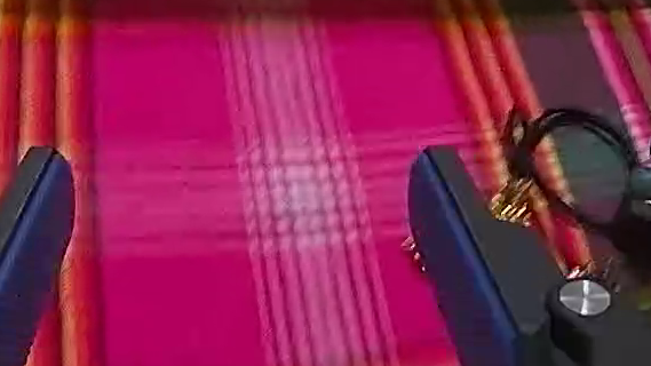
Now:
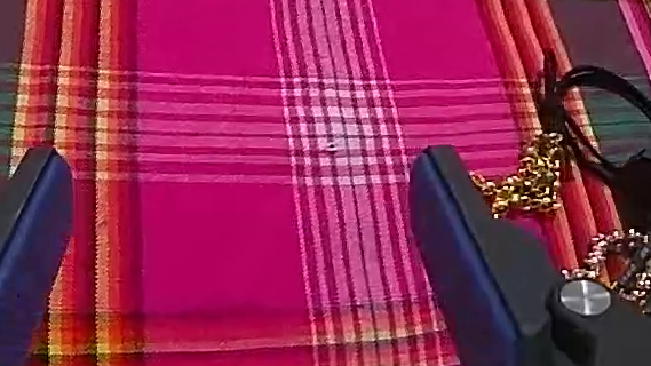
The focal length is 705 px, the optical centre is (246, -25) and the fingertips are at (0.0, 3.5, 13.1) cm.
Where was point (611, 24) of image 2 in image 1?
[582, 58]
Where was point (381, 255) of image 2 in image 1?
[344, 313]
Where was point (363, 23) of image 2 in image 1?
[321, 80]
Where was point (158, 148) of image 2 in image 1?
[119, 221]
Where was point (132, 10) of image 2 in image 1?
[89, 83]
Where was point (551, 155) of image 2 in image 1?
[518, 204]
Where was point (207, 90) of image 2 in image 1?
[165, 162]
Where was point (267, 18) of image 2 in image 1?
[223, 82]
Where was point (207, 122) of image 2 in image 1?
[166, 194]
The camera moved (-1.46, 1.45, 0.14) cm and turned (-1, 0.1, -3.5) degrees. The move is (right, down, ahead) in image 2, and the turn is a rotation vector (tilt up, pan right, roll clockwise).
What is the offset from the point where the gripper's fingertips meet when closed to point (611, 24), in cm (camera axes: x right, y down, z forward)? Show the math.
Match in image 1: (582, 58)
Lens distortion: large, but it mostly cancels out here
Corrected for the turn = (582, 58) rotated by (1, -0.1, 3.5) degrees = (574, 66)
Shift in y = 66 - 24 = 42 px
Pixels from centre = 66 - (-25) = 91 px
Depth = (focal length · move down - pixels from centre · move ahead) / shift = (705 · 1.45 - 91 · 0.14) / 42 = (1022.25 - 12.74) / 42 = 1009.51 / 42 = 24.0 cm
Right of the camera ≈ 13.8 cm
Down from the camera ≈ 1.8 cm
From the fingertips = (right, down, depth) - fingertips = (13.8, 1.8, 24.0) - (0.0, 3.5, 13.1) = (13.8, -1.7, 10.9) cm
Would the fingertips close on that exact spot? no
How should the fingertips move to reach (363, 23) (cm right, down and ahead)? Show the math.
Match in image 1: (321, 80)
Lens distortion: small
Corrected for the turn = (321, 80) rotated by (1, -0.1, 3.5) degrees = (313, 72)
Shift in x = 313 - 363 = -50 px
Pixels from centre = 313 - 246 = 67 px
Depth = (focal length · move right - pixels from centre · move ahead) / shift = (705 · (-1.46) - 67 · 0.14) / (-50) = (-1029.3 - 9.38) / (-50) = -1038.68 / (-50) = 20.8 cm
Right of the camera = (x - centre x) · depth / focal length = (363 - 246) · 20.8 / 705 = 3.5 cm
Down from the camera = (y - centre y) · depth / focal length = (23 - (-25)) · 20.8 / 705 = 1.4 cm
From the fingertips = (right, down, depth) - fingertips = (3.5, 1.4, 20.8) - (0.0, 3.5, 13.1) = (3.5, -2.1, 7.7) cm
Would the fingertips close on that exact spot? no
